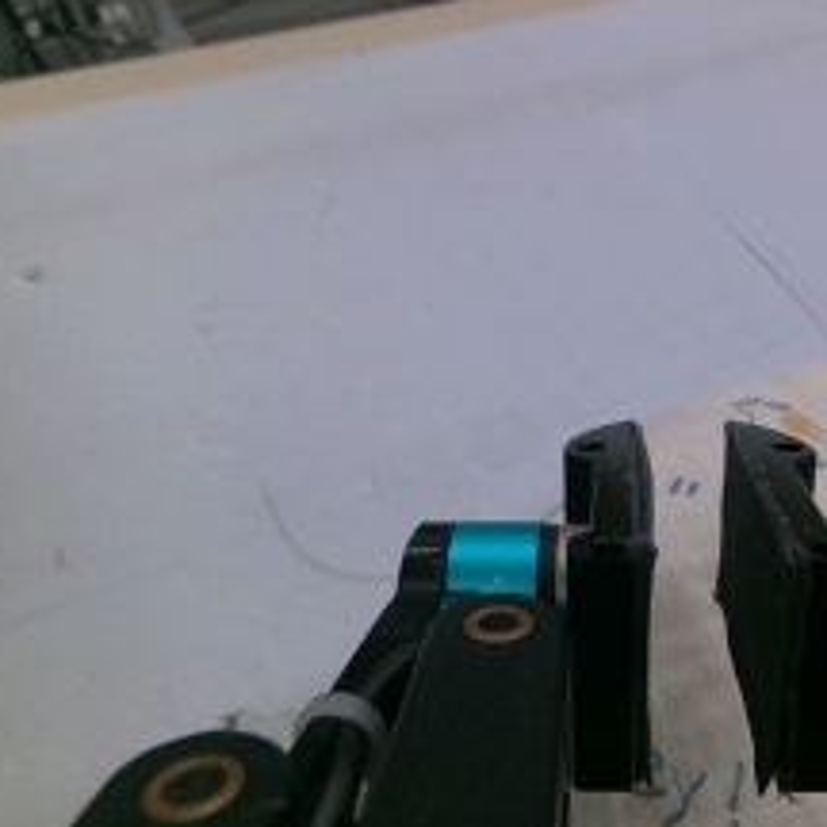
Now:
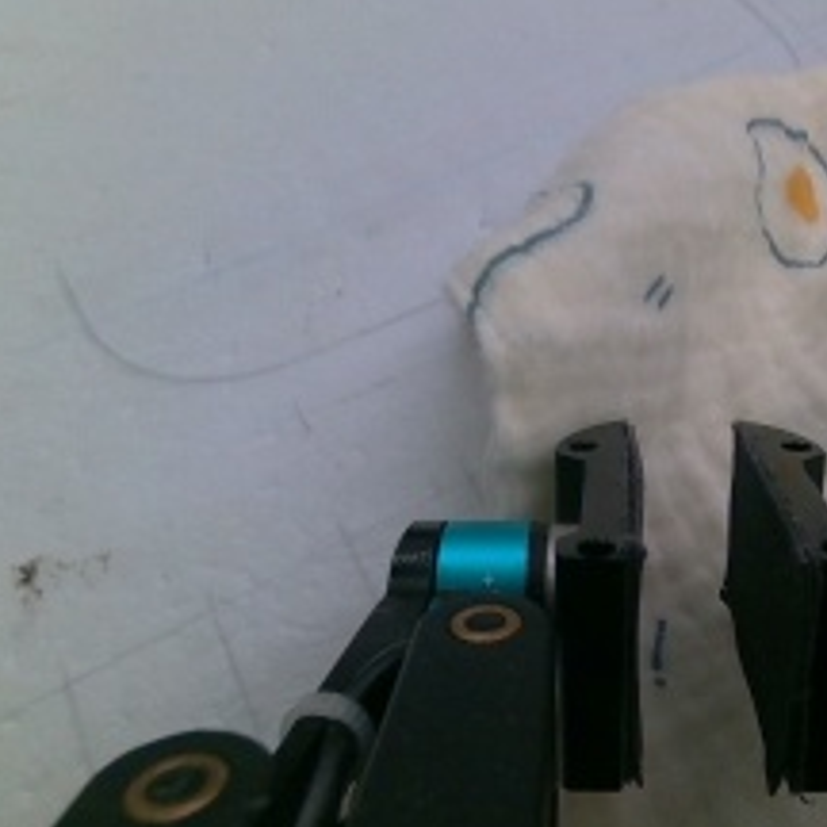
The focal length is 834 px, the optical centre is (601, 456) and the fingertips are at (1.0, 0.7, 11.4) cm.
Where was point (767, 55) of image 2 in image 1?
[810, 339]
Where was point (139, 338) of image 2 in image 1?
[321, 540]
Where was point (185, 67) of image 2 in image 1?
[366, 325]
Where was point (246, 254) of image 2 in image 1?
[404, 479]
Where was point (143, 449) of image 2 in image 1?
[321, 630]
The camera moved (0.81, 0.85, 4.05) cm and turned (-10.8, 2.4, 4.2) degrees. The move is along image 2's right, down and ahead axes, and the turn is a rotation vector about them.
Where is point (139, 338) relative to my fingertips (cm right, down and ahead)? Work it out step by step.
Match in image 1: (321, 540)
Lens distortion: small
With the camera's turn undone = (321, 540) rotated by (10.8, -2.4, -4.2) degrees = (284, 404)
Disparity in x = 284 - 139 = 145 px
Pixels from centre = 284 - 601 = -317 px
Depth = (focal length · move right - pixels from centre · move ahead) / disparity = (834 · 0.81 - (-317) · 4.05) / 145 = (675.54 - (-1283.85)) / 145 = 1959.39 / 145 = 13.5 cm
Right of the camera = (x - centre x) · depth / focal length = (139 - 601) · 13.5 / 834 = -7.5 cm
Down from the camera = (y - centre y) · depth / focal length = (338 - 456) · 13.5 / 834 = -1.9 cm
From the fingertips = (right, down, depth) - fingertips = (-7.5, -1.9, 13.5) - (1.0, 0.7, 11.4) = (-8.5, -2.6, 2.1) cm
If I closed now, would that point be between the fingertips? no
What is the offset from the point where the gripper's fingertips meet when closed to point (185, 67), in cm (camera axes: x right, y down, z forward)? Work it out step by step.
Match in image 1: (366, 325)
Lens distortion: small
With the camera's turn undone = (366, 325) rotated by (10.8, -2.4, -4.2) degrees = (300, 175)
Disparity in x = 300 - 185 = 115 px
Pixels from centre = 300 - 601 = -301 px
Depth = (focal length · move right - pixels from centre · move ahead) / disparity = (834 · 0.81 - (-301) · 4.05) / 115 = (675.54 - (-1219.05)) / 115 = 1894.59 / 115 = 16.5 cm
Right of the camera = (x - centre x) · depth / focal length = (185 - 601) · 16.5 / 834 = -8.2 cm
Down from the camera = (y - centre y) · depth / focal length = (67 - 456) · 16.5 / 834 = -7.7 cm
From the fingertips = (right, down, depth) - fingertips = (-8.2, -7.7, 16.5) - (1.0, 0.7, 11.4) = (-9.2, -8.4, 5.1) cm
If I closed now, would that point be between the fingertips? no
